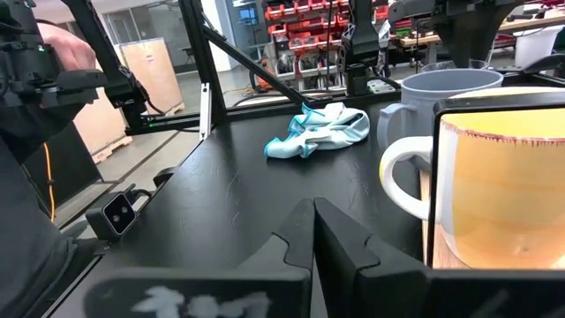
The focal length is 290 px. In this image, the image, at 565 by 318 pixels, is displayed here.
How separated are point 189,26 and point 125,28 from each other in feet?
14.156

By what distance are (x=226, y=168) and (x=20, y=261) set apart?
0.386 m

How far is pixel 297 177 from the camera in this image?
0.418 meters

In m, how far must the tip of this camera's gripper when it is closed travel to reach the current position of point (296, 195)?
0.269

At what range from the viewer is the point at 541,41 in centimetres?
253.4

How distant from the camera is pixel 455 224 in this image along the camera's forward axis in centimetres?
17.5

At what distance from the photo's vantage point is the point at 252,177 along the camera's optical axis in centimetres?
44.0

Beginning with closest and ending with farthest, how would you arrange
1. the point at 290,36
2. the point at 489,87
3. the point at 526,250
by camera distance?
the point at 526,250 → the point at 489,87 → the point at 290,36

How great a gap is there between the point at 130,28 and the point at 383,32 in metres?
3.727

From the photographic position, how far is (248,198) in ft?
1.283

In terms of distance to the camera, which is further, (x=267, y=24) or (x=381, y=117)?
(x=267, y=24)

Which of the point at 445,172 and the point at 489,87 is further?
the point at 489,87

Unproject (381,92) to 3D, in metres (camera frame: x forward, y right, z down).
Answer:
(0.661, 0.227, -0.158)

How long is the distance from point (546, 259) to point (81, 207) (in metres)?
2.549

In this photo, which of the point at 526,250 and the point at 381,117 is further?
the point at 381,117

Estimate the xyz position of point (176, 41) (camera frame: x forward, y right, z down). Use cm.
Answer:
(431.4, -163.0, -181.1)

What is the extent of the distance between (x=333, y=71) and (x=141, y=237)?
6.392ft

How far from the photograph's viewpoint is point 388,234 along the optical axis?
11.41 inches

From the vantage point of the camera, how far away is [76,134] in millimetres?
2307

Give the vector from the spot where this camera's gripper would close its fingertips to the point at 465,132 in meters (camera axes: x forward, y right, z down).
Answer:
(0.033, 0.080, -0.033)

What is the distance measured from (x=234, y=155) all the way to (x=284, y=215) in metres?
0.217

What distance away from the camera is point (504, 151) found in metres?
0.132

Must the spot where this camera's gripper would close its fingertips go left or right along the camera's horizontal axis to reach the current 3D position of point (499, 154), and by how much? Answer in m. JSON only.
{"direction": "right", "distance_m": 0.092}

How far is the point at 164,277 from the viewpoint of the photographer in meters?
0.035

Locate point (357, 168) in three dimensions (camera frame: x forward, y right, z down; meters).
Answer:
(0.413, 0.107, 0.011)

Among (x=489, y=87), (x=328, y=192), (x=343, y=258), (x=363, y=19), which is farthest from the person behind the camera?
(x=363, y=19)

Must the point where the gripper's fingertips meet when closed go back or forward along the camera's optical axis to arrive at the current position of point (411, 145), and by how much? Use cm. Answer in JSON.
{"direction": "forward", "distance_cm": 7.1}
